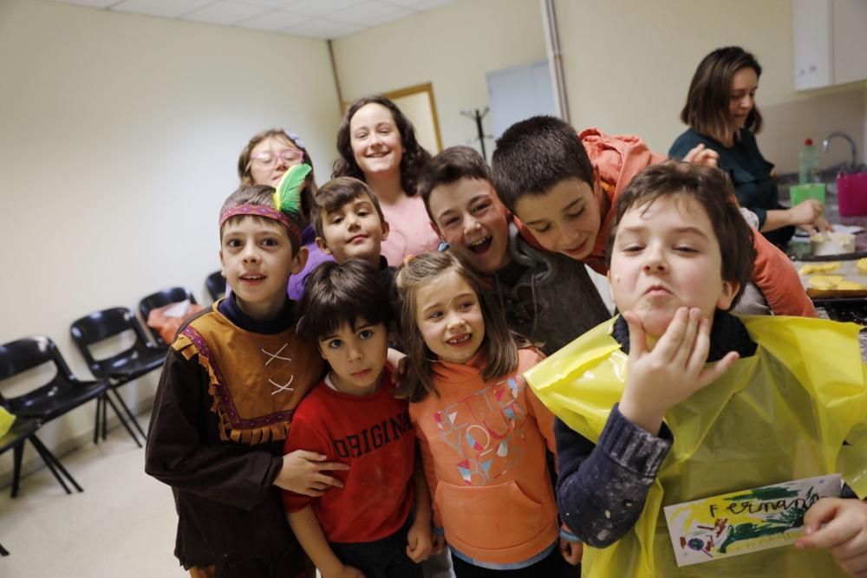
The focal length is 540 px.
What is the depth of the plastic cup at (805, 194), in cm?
268.7
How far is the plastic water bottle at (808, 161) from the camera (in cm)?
319.5
